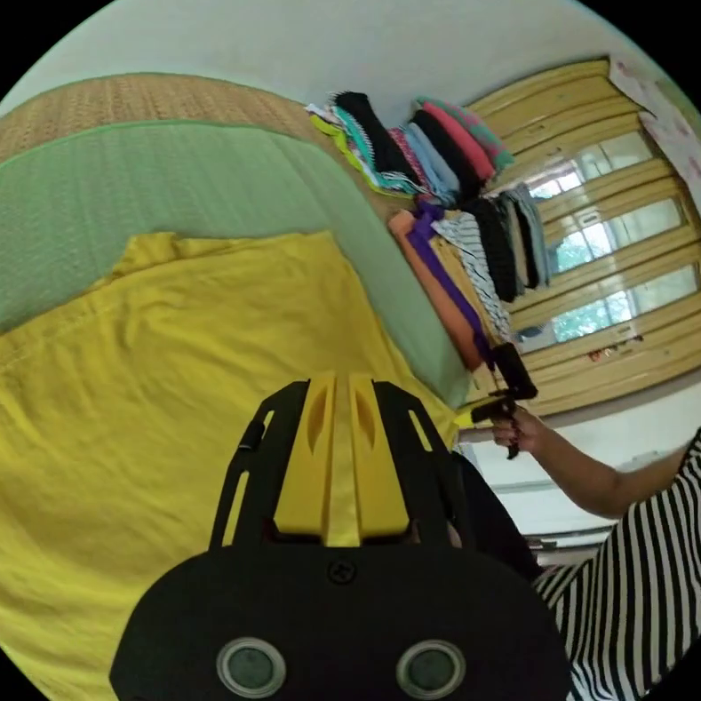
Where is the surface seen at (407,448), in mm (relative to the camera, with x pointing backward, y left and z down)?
(-81, -20, 33)

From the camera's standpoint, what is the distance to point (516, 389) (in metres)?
0.408

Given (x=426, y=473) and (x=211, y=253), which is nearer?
(x=426, y=473)

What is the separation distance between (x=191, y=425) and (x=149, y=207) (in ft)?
0.757

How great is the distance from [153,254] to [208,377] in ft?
0.408

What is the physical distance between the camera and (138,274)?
160 millimetres

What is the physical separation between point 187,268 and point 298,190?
0.270 metres

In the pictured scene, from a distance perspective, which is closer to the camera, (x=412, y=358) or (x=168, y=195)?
(x=168, y=195)

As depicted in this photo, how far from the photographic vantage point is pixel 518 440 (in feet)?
1.269

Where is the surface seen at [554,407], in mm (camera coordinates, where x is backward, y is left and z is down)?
(-1247, -1290, 310)

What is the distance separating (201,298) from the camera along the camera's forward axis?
0.652 ft

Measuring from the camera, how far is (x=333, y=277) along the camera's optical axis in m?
0.333

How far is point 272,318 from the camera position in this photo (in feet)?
0.800

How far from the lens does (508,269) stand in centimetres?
80.4

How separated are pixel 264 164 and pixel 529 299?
1370 mm

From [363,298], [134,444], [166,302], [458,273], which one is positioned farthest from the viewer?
[458,273]

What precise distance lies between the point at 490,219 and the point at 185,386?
1.001 metres

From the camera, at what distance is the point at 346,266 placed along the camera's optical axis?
0.360m

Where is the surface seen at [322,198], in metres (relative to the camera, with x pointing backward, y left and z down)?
(-0.416, 0.049, -0.278)

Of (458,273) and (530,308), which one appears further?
(530,308)

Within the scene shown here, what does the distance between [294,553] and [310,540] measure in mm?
12

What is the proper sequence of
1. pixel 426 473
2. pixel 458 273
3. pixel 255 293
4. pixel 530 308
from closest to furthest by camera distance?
1. pixel 426 473
2. pixel 255 293
3. pixel 458 273
4. pixel 530 308

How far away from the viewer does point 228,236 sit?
0.251 metres
